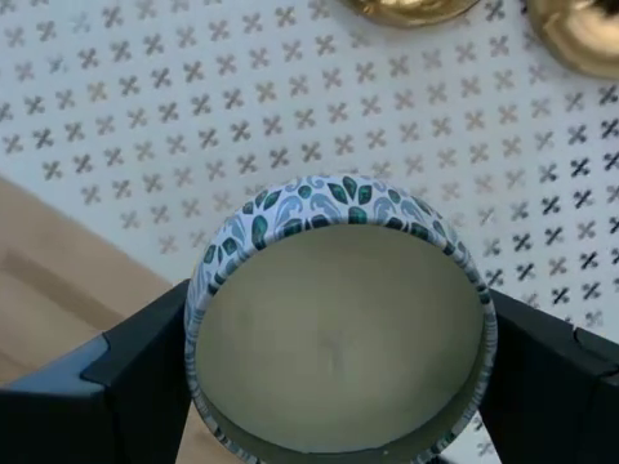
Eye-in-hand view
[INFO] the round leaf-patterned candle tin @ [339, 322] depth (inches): 3.3
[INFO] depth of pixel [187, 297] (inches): 3.4
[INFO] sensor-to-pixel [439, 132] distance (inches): 5.7
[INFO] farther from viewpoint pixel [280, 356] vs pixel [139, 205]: pixel [139, 205]
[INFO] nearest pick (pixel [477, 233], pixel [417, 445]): pixel [417, 445]
